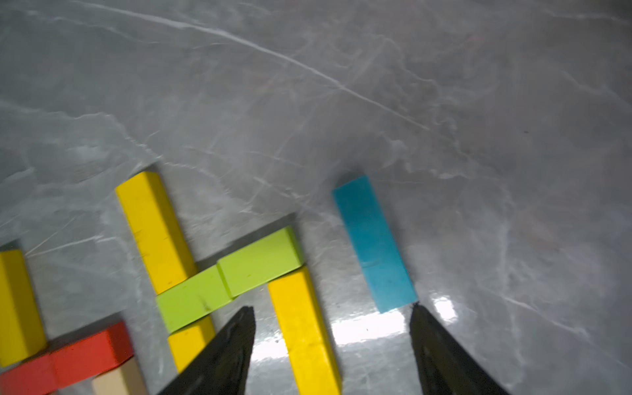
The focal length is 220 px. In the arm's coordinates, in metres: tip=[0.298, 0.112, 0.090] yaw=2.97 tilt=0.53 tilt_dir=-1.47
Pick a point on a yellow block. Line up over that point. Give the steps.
Yellow block: at (312, 359)
Spot straight below the gripper: (340, 266)
Offset right in the image ~ -0.019 m
Offset up in the image ~ -0.061 m
Image right, in the arm's axes = (cos(yaw), sin(yaw)) = (cos(2.97), sin(2.97)) = (-0.985, 0.171)
Image up, in the arm's axes = (-sin(yaw), cos(yaw)) = (-0.171, -0.985)
Move = offset right * image right + offset up * image up = -0.019 * (-0.985, 0.171) + (-0.061) * (-0.171, -0.985) = (0.029, 0.057) m
Target = tip + move = (0.298, 0.112) + (0.029, 0.057) = (0.327, 0.169) m
Length of the move = sqrt(0.029**2 + 0.057**2) = 0.064 m
Already lined up (within 0.02 m)? 0.064 >= 0.02, so no
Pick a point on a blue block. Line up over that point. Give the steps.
Blue block: at (382, 266)
Spot straight below the gripper: (340, 266)
Offset right in the image ~ 0.032 m
Offset up in the image ~ 0.005 m
Image right, in the arm's axes = (cos(yaw), sin(yaw)) = (cos(2.97), sin(2.97)) = (-0.985, 0.171)
Image up, in the arm's axes = (-sin(yaw), cos(yaw)) = (-0.171, -0.985)
Move = offset right * image right + offset up * image up = 0.032 * (-0.985, 0.171) + 0.005 * (-0.171, -0.985) = (-0.032, 0.001) m
Target = tip + move = (0.298, 0.112) + (-0.032, 0.001) = (0.266, 0.113) m
Length of the move = sqrt((-0.032)**2 + 0.001**2) = 0.032 m
Already lined up (within 0.02 m)? 0.032 >= 0.02, so no
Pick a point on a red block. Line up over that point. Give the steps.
Red block: at (93, 355)
Spot straight below the gripper: (340, 266)
Offset right in the image ~ -0.207 m
Offset up in the image ~ -0.074 m
Image right, in the arm's axes = (cos(yaw), sin(yaw)) = (cos(2.97), sin(2.97)) = (-0.985, 0.171)
Image up, in the arm's axes = (-sin(yaw), cos(yaw)) = (-0.171, -0.985)
Move = offset right * image right + offset up * image up = -0.207 * (-0.985, 0.171) + (-0.074) * (-0.171, -0.985) = (0.217, 0.037) m
Target = tip + move = (0.298, 0.112) + (0.217, 0.037) = (0.515, 0.149) m
Length of the move = sqrt(0.217**2 + 0.037**2) = 0.220 m
Already lined up (within 0.02 m)? 0.220 >= 0.02, so no
